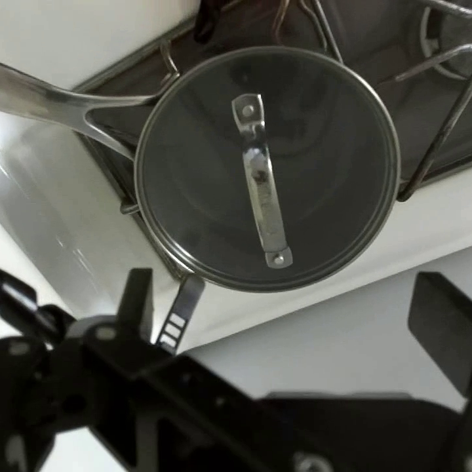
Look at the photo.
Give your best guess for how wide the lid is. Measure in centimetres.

about 16.7cm

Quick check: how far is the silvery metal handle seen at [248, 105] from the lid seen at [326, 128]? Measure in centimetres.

about 5.9cm

